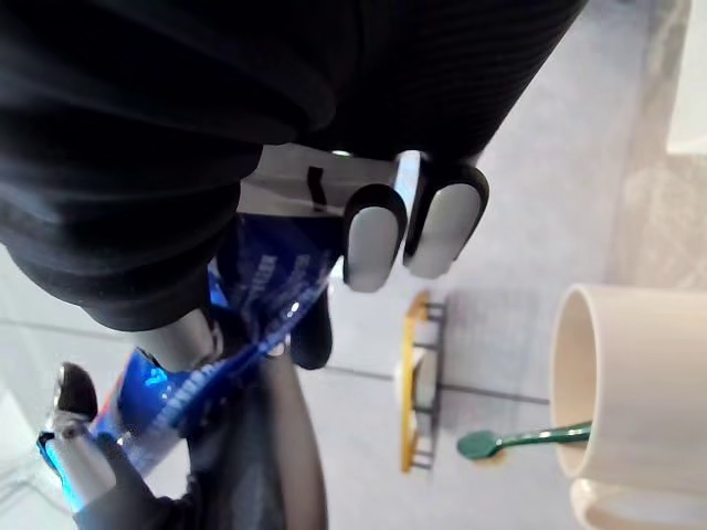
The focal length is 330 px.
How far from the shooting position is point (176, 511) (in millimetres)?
149

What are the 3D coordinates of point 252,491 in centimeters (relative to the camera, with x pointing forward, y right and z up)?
(15.0, -4.1, -9.7)

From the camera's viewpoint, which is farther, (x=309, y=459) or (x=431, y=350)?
(x=431, y=350)

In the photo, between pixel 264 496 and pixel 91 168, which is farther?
pixel 264 496

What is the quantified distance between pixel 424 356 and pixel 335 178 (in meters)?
0.54

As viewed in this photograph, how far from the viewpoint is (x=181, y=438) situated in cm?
16.3

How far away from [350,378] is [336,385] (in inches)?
1.87

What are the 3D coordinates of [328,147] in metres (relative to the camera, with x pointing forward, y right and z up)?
(0.083, -0.004, 0.032)

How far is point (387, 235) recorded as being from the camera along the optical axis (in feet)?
0.32

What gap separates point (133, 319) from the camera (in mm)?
70

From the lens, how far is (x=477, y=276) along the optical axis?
19.63 inches

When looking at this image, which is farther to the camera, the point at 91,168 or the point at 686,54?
the point at 686,54

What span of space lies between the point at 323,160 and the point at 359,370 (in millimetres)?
623

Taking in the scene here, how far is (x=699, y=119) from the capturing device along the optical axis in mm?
246

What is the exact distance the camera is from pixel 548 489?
620mm

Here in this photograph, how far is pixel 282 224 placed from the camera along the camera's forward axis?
9.9 cm

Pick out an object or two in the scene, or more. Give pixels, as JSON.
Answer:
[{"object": "green toothbrush", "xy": [519, 442]}]

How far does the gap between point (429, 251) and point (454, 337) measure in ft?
1.58
